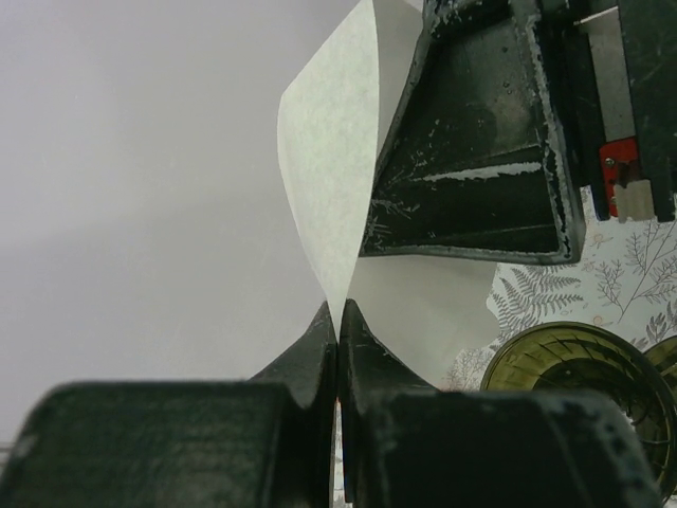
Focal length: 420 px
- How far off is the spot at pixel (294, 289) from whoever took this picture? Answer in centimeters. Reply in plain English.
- From where the picture was taken, the spot at pixel (294, 289) is about 74.9 cm away.
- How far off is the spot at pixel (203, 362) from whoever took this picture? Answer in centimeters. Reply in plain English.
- From where the picture was taken, the spot at pixel (203, 362) is about 73.4 cm away.
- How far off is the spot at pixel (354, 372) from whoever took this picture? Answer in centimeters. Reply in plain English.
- From where the picture was taken, the spot at pixel (354, 372) is about 8.4 cm away.
